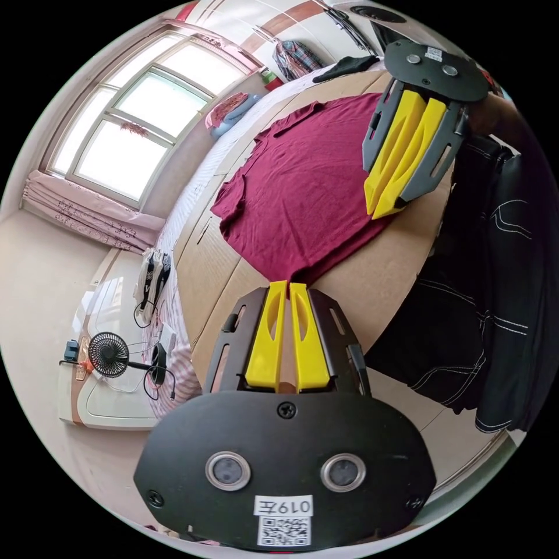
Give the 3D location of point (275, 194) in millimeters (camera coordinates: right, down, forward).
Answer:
(-18, -267, 447)

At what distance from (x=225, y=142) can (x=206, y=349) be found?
105.13 inches

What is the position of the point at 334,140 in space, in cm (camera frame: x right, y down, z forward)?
(15.5, -42.3, 35.7)

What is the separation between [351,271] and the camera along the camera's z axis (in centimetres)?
26.7

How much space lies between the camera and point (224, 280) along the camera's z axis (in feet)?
1.704

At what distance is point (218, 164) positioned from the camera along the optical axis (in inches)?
57.13

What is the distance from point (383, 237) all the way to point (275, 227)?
0.258 metres

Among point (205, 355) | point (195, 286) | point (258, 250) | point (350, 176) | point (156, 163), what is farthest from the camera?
point (156, 163)

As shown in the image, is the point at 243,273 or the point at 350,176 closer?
the point at 350,176

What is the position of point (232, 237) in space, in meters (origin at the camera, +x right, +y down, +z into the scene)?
(-0.170, -0.156, 0.530)

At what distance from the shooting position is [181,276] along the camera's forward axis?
91.1 cm

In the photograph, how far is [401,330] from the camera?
234 mm

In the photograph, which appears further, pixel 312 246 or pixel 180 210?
pixel 180 210

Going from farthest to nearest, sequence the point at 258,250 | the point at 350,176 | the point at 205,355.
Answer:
the point at 205,355 → the point at 258,250 → the point at 350,176

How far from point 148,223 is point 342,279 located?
3807 millimetres

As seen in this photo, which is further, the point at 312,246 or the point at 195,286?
the point at 195,286

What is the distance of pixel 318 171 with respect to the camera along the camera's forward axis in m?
0.360

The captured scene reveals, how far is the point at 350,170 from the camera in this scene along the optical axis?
0.990 feet

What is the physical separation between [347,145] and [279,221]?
29.1cm

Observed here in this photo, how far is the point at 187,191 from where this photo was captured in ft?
7.089

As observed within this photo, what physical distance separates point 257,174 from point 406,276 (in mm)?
642

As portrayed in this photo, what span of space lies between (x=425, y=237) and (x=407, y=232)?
32 mm

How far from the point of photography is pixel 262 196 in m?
0.491
